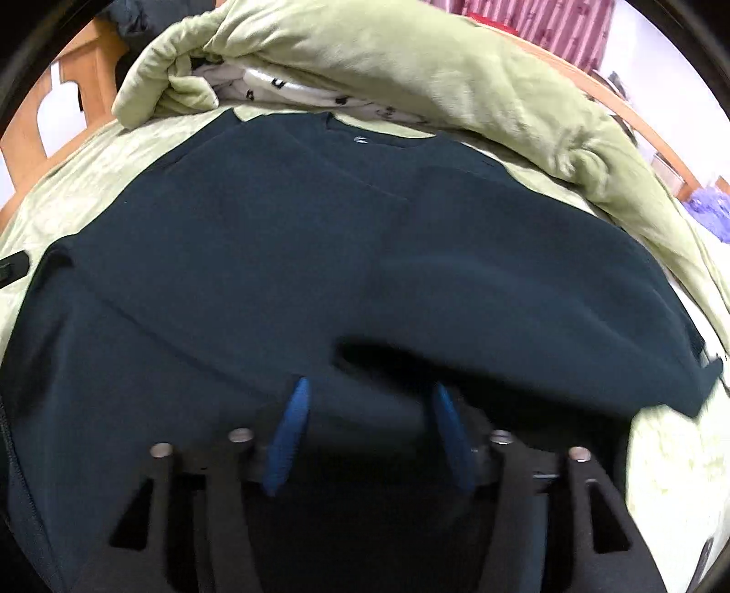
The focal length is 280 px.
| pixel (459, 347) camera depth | 10.1cm |
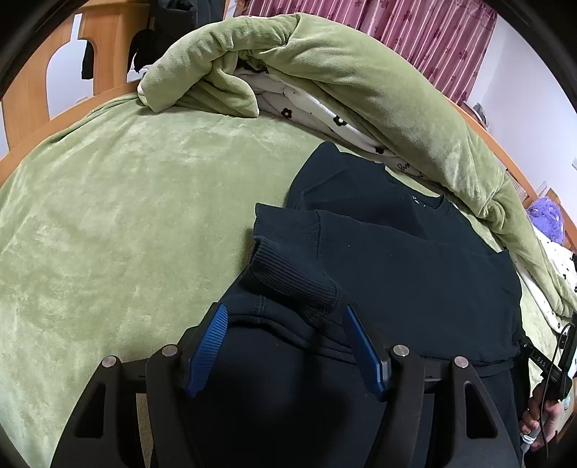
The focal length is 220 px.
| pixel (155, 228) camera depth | 17.3cm |
